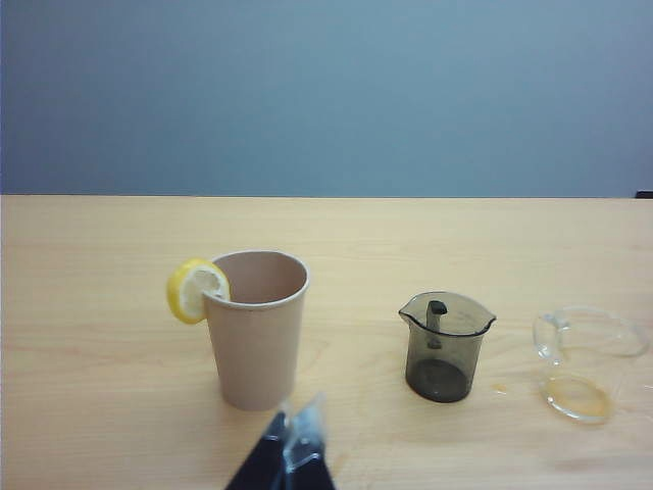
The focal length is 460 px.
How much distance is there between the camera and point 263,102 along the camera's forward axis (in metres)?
1.582

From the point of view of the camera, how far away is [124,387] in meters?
0.340

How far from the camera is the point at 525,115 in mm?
1813

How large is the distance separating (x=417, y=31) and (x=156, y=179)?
41.13 inches

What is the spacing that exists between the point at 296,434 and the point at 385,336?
0.431ft

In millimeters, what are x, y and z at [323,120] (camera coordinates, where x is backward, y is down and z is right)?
(-1643, -445, -40)

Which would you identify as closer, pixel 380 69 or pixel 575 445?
pixel 575 445

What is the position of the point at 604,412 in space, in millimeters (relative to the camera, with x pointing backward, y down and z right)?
(-335, 120, 194)

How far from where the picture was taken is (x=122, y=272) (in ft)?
1.616

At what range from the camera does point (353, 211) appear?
2.234 ft

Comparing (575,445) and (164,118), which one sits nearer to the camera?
(575,445)

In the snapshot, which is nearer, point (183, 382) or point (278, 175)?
point (183, 382)

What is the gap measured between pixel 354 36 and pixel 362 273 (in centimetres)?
125.6

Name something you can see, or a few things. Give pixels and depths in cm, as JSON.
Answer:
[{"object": "lemon slice", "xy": [195, 291], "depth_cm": 28.3}, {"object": "paper cup", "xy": [257, 327], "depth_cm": 28.1}]

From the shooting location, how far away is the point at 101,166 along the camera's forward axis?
1625 millimetres

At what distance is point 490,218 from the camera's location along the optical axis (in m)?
0.676

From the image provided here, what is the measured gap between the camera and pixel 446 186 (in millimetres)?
1877

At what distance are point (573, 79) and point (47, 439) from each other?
200.2 centimetres
